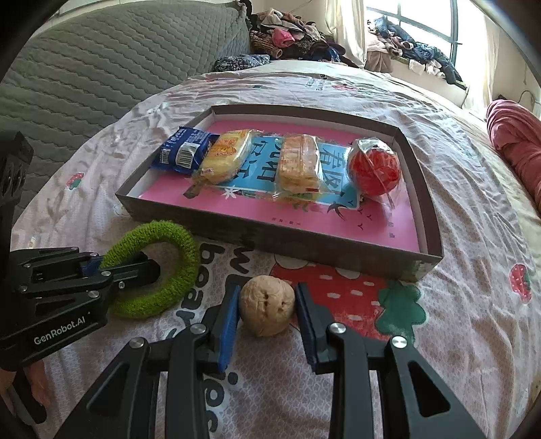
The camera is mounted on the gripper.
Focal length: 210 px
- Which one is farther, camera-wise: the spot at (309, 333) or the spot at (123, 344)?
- The spot at (123, 344) is more distant.
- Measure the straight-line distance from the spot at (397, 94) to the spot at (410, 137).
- approx 16.4 inches
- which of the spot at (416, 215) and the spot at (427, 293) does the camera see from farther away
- The spot at (416, 215) is the more distant one.
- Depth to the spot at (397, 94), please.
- Maybe 18.4 inches.
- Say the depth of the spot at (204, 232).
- Approximately 6.6 inches.
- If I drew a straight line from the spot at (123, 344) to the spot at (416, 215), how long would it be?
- Roughly 10.8 inches in a straight line.
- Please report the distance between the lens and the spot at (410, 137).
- That's 10.2 inches.
